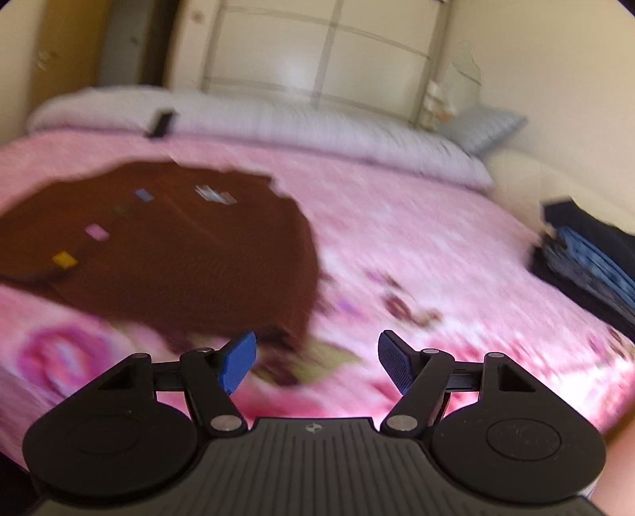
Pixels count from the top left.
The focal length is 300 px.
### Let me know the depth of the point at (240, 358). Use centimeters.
about 10.4 centimeters

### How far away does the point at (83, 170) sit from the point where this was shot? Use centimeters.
about 45.4 centimeters

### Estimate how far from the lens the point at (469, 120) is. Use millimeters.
about 1125 millimeters

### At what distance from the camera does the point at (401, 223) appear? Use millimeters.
about 532 millimeters

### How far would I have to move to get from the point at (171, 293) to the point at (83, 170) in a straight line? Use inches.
about 20.0 inches

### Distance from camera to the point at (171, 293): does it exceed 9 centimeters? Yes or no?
yes

